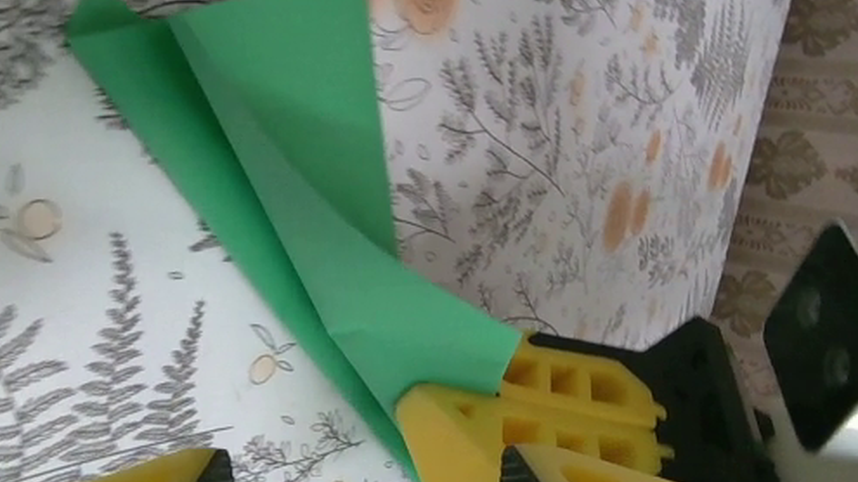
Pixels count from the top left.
Hooking the floral cloth at x=23, y=323 and towing it leftward across the picture would take it which way, away from the centre or toward the centre? -> Away from the centre
To group a napkin with the floral cloth at x=23, y=323, which side of the photo, left or right, should it be placed on? -> Left
